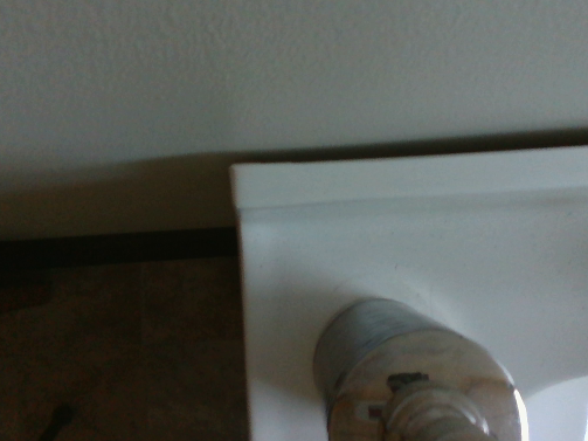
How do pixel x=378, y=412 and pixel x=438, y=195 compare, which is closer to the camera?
pixel x=378, y=412
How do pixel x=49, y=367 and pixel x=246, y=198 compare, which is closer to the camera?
pixel x=246, y=198
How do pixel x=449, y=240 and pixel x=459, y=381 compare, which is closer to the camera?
pixel x=459, y=381
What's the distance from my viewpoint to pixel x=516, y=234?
38.0 cm
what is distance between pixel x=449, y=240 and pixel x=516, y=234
3.6 cm
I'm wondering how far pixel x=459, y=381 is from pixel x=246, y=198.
14.0 cm
